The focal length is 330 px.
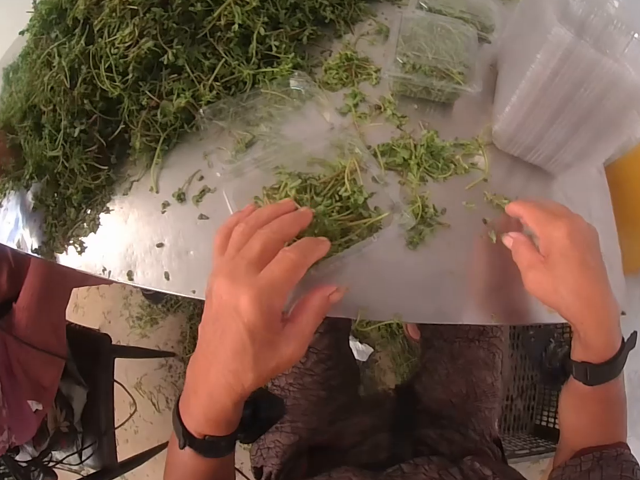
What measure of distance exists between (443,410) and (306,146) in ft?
1.275

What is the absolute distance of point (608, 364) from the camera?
0.179m

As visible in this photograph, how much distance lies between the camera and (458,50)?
0.317m

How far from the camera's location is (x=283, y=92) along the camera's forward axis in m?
0.352

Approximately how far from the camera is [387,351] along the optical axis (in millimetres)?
952

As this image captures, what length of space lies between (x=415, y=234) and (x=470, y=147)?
0.128 metres

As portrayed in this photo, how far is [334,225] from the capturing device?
26.7 centimetres

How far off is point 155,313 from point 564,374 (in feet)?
3.612

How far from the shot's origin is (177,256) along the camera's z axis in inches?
11.94

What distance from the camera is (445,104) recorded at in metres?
0.357

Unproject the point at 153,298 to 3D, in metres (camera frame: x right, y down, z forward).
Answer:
(-0.482, 0.165, 0.855)

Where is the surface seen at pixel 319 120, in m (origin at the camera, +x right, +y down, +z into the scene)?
(-0.004, -0.128, 0.345)

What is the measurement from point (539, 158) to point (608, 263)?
153 millimetres

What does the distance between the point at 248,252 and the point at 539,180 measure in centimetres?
34.1

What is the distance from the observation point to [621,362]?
0.179 m

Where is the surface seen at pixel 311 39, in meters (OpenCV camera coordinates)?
(-0.024, -0.264, 0.390)

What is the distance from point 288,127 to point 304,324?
215 mm

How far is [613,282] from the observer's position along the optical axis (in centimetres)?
26.9
